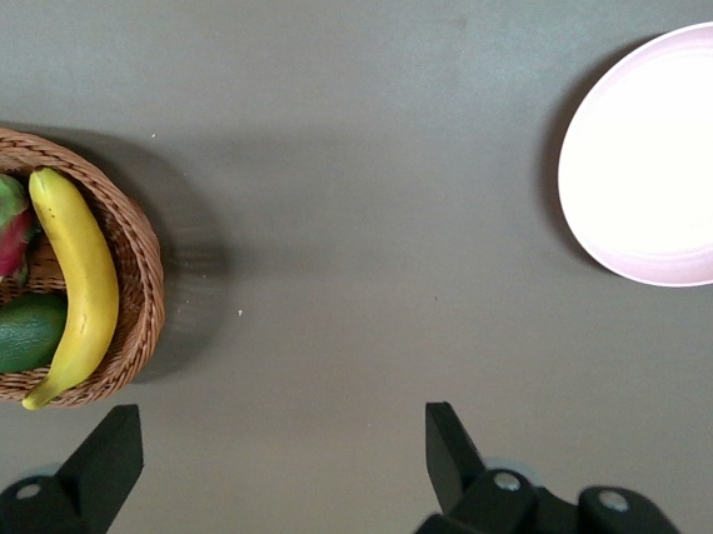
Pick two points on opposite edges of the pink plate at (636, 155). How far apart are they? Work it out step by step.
Real span: about 17.6 cm
Edge pixels: (635, 50), (635, 279)
Span in pixels = 279 - 50 = 229 px
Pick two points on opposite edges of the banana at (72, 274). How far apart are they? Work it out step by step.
Real span: about 16.9 cm
Edge pixels: (69, 388), (75, 186)
Span in pixels = sqrt((75 - 69)^2 + (388 - 186)^2) = 202 px
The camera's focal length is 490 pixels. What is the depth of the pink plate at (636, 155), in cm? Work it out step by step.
Depth = focal length * real span / span in pixels = 490 * 17.6 / 229 = 37.7 cm
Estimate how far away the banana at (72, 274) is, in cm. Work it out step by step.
Depth = focal length * real span / span in pixels = 490 * 16.9 / 202 = 41.0 cm
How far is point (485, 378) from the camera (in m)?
0.450
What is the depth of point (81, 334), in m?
0.411
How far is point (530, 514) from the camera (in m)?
0.095
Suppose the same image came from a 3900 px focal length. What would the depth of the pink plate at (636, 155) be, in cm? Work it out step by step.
Depth = focal length * real span / span in pixels = 3900 * 17.6 / 229 = 299.7 cm
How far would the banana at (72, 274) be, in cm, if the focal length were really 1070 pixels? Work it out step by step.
Depth = focal length * real span / span in pixels = 1070 * 16.9 / 202 = 89.5 cm
